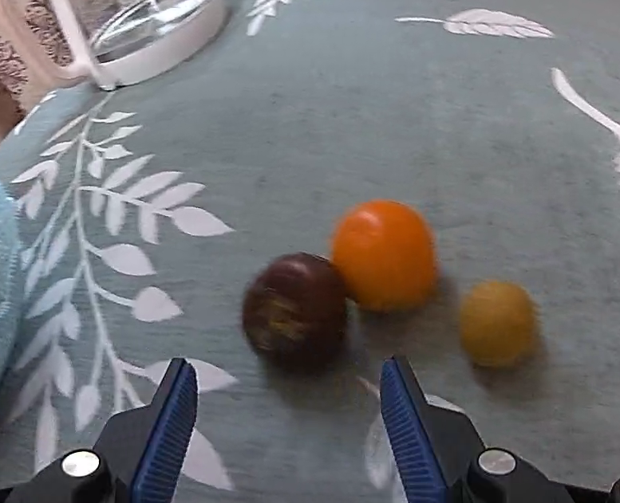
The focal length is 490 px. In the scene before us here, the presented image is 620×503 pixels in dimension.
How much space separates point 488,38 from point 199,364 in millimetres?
250

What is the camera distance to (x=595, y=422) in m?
0.13

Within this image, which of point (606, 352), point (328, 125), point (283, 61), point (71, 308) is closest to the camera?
point (606, 352)

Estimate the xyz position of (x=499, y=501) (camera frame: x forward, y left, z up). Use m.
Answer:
(0.069, -0.031, -0.041)

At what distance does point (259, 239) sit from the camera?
223 millimetres

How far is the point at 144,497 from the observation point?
0.07 meters

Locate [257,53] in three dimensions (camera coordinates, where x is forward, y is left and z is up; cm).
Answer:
(35.0, 3.9, 15.0)

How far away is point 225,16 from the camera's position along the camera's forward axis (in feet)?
1.43

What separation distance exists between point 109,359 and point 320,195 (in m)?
0.12

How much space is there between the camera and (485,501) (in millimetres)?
71

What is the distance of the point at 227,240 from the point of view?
0.752ft

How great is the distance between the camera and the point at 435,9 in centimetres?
31.6

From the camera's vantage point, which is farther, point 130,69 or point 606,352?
point 130,69

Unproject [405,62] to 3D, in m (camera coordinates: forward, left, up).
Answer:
(0.278, -0.059, 0.114)

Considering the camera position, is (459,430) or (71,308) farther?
(71,308)

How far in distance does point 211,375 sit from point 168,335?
0.03 m

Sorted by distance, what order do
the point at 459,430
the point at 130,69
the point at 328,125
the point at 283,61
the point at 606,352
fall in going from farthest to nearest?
the point at 130,69
the point at 283,61
the point at 328,125
the point at 606,352
the point at 459,430

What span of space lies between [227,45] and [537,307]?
0.33m

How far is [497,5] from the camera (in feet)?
0.98

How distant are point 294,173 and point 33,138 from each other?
0.29m

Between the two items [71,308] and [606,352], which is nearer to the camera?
[606,352]

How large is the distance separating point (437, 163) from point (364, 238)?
0.08 m

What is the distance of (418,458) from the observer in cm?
8.5
